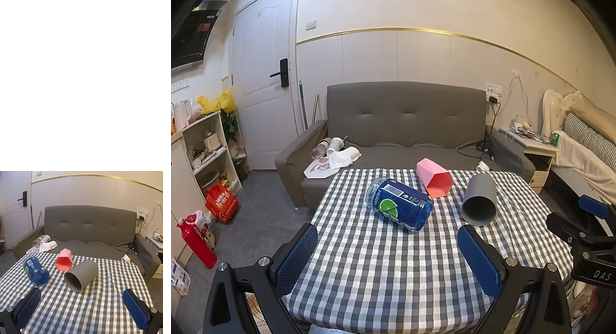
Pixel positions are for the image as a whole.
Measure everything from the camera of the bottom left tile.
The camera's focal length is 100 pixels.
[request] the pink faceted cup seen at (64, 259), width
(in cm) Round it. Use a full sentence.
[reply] The physical width of the pink faceted cup seen at (64, 259) comes out to 6 centimeters.
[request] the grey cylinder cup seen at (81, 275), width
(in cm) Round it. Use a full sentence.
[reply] The physical width of the grey cylinder cup seen at (81, 275) comes out to 7 centimeters.
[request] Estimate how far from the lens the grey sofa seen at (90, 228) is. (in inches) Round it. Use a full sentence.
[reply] The range from the camera to the grey sofa seen at (90, 228) is 43 inches.
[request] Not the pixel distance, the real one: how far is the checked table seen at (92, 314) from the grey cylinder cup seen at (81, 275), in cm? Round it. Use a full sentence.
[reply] The checked table seen at (92, 314) and the grey cylinder cup seen at (81, 275) are 11 centimeters apart.
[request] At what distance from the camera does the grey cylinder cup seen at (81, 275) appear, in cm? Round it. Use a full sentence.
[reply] Along the camera's viewing axis, the grey cylinder cup seen at (81, 275) is 27 centimeters out.
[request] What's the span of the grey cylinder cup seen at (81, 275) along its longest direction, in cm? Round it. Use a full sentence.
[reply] The true length of the grey cylinder cup seen at (81, 275), not its pixel size, is 12 centimeters.
